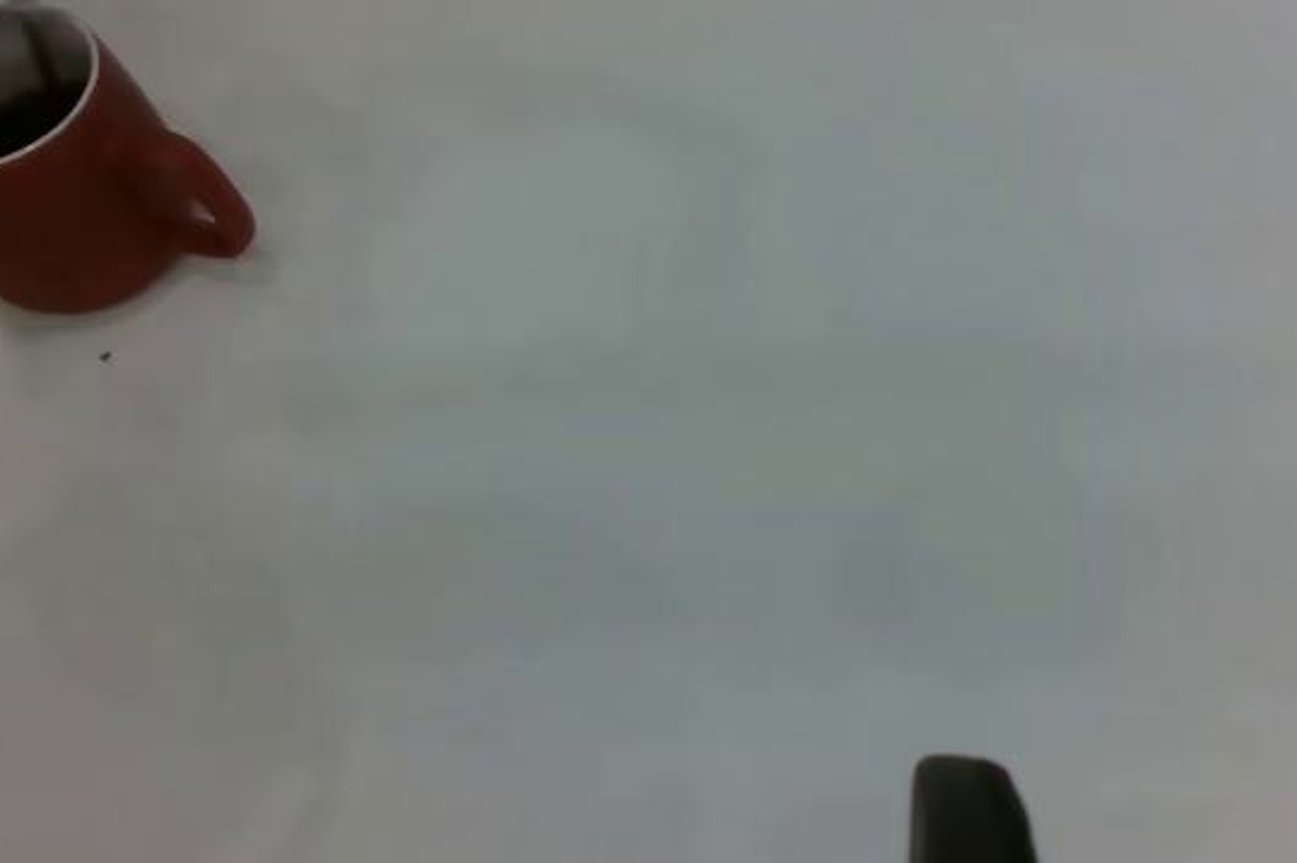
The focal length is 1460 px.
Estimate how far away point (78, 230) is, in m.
0.538
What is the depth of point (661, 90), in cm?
62.8
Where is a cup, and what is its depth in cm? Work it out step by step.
Position in the image: (54, 201)
Opposite edges: (100, 39), (100, 309)
Span in the image = 309 - 39 = 270 px
True span ≈ 10.5 cm
Distance = focal length * true span / span in the image = 1460 * 10.5 / 270 = 56.8 cm
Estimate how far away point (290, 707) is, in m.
0.496
